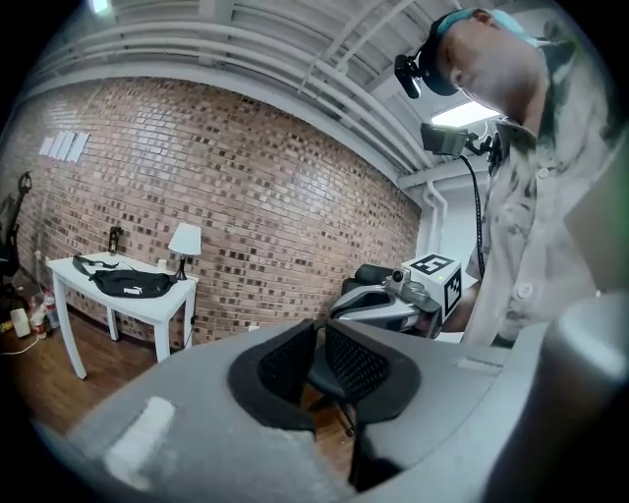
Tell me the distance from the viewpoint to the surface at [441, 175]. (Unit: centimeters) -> It's about 140.8 cm away.
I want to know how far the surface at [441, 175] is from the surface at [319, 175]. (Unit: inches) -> Around 61.2 in, point to point.
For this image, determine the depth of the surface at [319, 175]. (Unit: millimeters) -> 1308 mm, roughly.
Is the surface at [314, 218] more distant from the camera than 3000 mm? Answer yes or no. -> No.
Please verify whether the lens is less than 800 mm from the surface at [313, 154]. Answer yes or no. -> No.
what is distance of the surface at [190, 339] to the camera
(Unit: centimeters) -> That's 83.3 cm.
